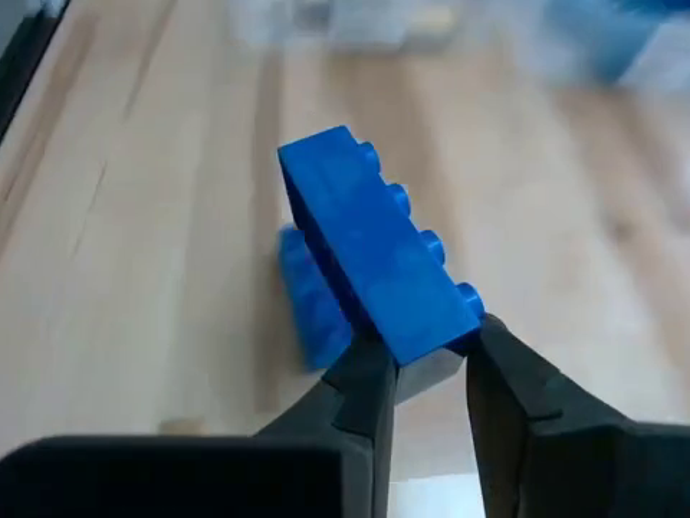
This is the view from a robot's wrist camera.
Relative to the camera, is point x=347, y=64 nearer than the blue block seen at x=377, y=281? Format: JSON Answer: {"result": false}
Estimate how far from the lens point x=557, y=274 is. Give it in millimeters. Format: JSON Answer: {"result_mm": 230}
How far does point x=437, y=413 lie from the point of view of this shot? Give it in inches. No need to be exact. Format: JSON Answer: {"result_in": 7}
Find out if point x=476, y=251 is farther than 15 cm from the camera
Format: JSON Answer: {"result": true}
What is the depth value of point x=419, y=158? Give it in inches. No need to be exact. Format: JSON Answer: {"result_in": 11}
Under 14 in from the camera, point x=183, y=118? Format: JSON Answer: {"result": true}
